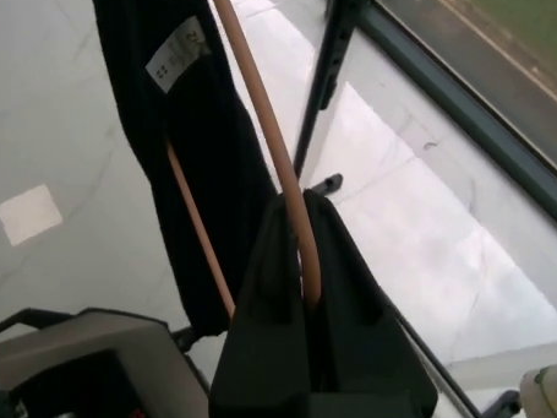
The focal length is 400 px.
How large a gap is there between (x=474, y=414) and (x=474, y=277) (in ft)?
1.279

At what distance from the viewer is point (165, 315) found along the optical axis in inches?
40.90

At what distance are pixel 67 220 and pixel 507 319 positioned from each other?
132.0 cm

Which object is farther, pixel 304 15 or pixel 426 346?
pixel 304 15

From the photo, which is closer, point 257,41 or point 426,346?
point 426,346

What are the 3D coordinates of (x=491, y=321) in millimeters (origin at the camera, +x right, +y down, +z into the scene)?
(625, 331, 1180)

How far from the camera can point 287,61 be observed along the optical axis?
5.070 feet

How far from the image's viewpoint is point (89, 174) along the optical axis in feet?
3.916

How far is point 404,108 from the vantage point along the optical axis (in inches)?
59.58

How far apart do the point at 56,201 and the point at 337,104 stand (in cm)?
99.8

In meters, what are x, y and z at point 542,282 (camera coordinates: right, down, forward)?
(0.828, 0.230, 1.261)

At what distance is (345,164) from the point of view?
136.3 centimetres

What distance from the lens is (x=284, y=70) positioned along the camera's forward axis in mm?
1524

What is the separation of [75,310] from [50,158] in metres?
0.493

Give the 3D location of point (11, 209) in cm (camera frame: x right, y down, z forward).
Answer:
(-76.4, 0.0, 109.7)

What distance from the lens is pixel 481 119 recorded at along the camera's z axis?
1412mm

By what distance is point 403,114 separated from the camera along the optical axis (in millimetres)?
1501

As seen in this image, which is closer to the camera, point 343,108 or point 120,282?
point 120,282

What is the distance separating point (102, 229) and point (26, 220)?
213mm

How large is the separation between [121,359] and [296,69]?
1.209 metres

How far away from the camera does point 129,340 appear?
0.729m
